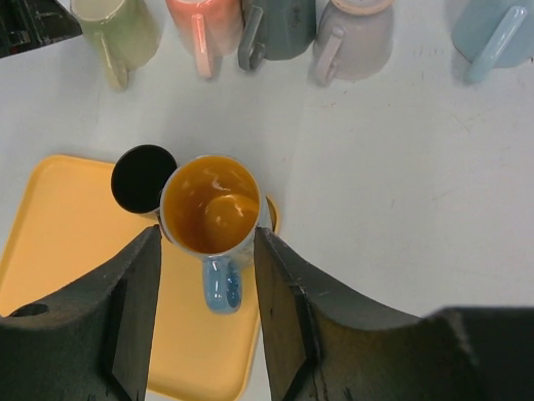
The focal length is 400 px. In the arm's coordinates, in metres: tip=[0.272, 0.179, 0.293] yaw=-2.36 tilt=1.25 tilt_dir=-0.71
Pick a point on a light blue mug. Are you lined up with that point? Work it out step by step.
Light blue mug: pixel (494, 29)
Where the gripper would land if lowered vertically: (277, 298)
Offset right in the image ≈ 0.223 m
Offset up in the image ≈ 0.233 m
Image right, in the arm's axes = (cos(yaw), sin(yaw)) = (cos(-2.36), sin(-2.36)) = (-0.710, -0.704)
Image up, in the arm's axes = (-sin(yaw), cos(yaw)) = (0.704, -0.710)
Move = offset right × image right + offset up × image up = 0.223 × (-0.710, -0.704) + 0.233 × (0.704, -0.710) = (0.006, -0.322) m
New position = tip + move = (0.272, 0.179) + (0.006, -0.322) = (0.278, -0.143) m
Length of the move = √(0.006² + (-0.322)²) = 0.322 m
Lined up (within 0.02 m)? 0.322 ≥ 0.02, so no
